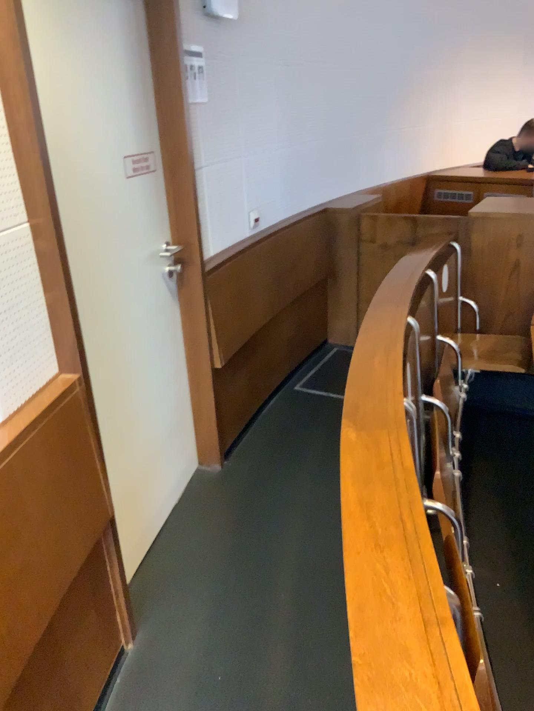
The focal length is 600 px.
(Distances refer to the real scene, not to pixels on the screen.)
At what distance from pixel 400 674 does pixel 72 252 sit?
129cm

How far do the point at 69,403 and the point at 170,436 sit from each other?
0.97m

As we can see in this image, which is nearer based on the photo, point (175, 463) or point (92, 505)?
point (92, 505)

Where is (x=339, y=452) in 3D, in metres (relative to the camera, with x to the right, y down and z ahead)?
(0.16, 0.23, 1.31)

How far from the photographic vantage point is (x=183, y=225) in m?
2.19

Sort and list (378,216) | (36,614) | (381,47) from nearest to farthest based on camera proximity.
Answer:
1. (36,614)
2. (378,216)
3. (381,47)

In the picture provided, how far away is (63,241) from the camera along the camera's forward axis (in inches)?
60.6

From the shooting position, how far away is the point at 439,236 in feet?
10.6

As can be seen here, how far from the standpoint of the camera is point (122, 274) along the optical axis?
1913 mm

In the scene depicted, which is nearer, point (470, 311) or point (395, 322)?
point (395, 322)

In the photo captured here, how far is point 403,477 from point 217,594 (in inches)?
40.8

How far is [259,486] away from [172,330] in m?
0.74

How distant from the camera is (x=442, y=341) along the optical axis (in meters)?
2.45

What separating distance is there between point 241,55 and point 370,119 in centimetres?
168

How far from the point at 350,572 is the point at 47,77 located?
1.30 m

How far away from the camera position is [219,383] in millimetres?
2615

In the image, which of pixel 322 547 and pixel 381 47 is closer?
pixel 322 547

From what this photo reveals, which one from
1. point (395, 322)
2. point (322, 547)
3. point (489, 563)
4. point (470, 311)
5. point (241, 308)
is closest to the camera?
point (395, 322)

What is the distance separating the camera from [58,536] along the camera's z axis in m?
1.32

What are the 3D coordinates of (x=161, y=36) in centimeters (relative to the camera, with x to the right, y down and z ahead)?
(-34, -100, 192)

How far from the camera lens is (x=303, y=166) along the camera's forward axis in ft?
11.2

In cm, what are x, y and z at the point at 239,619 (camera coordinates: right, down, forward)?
(-8, 84, 184)

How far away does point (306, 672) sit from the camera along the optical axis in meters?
1.66
